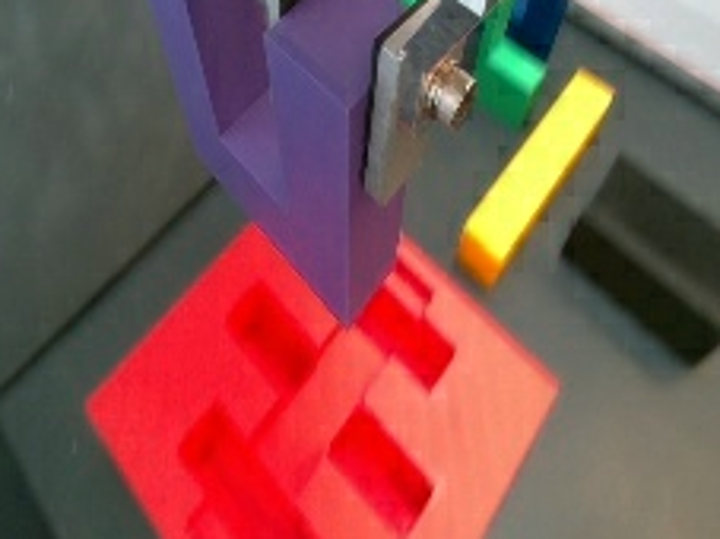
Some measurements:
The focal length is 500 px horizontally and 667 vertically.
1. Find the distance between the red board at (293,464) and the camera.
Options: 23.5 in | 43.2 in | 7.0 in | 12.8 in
12.8 in
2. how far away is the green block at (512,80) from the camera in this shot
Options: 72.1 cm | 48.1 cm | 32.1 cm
48.1 cm
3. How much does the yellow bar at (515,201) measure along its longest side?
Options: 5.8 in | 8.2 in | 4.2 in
8.2 in
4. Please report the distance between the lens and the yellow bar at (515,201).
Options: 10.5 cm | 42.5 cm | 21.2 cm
42.5 cm
